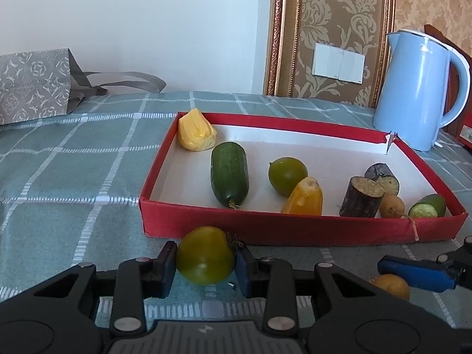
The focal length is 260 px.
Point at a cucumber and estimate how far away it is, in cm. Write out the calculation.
Pixel: (228, 168)
Edge pixels: (210, 175), (248, 174)
Size in the image = √((248 - 210)² + (175 - 174)²) = 38 px
True size ≈ 3.1 cm
Distance from the camera = focal length · true size / size in the image = 260 · 3.1 / 38 = 21.2 cm
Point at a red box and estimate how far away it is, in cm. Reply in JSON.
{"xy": [164, 219], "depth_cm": 17.4}
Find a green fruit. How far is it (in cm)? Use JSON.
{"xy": [286, 171], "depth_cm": 21.9}
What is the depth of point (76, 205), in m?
0.21
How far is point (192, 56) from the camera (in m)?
0.64
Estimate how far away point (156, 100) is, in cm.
47.8
